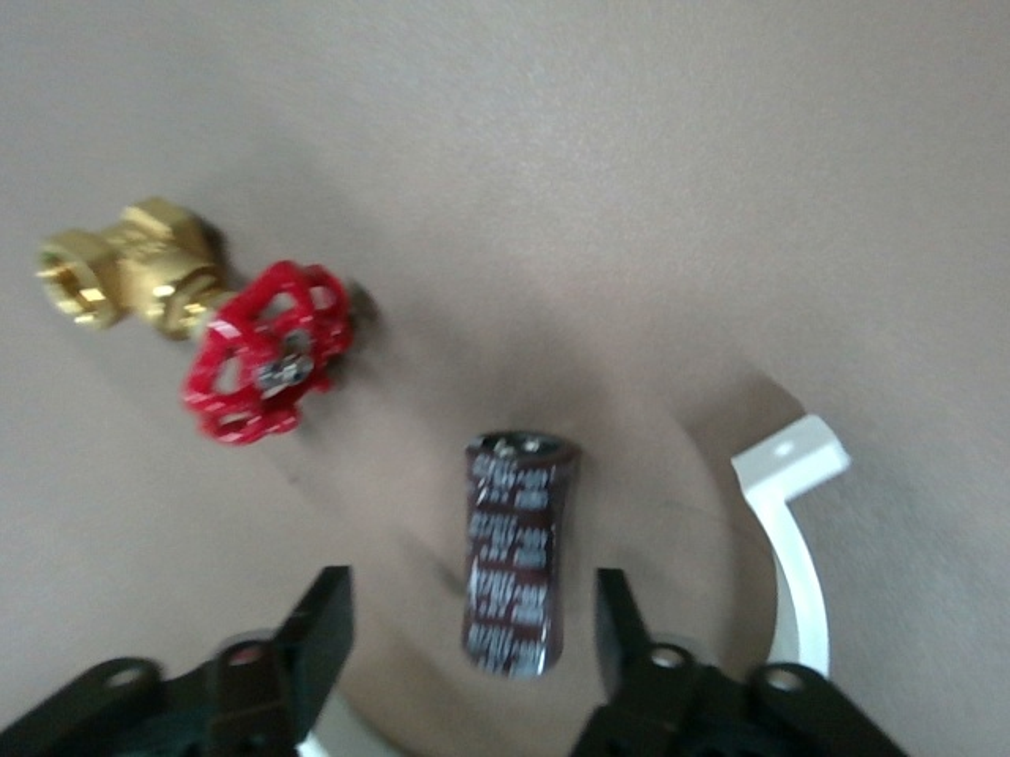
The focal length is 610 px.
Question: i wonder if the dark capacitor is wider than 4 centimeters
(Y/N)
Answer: N

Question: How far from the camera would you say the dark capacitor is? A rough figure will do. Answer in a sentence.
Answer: Its depth is about 16 centimeters.

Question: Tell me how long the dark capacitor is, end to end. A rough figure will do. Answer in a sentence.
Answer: My estimate is 7 centimeters.

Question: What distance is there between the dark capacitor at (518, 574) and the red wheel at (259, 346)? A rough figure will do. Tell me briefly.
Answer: About 9 centimeters apart.

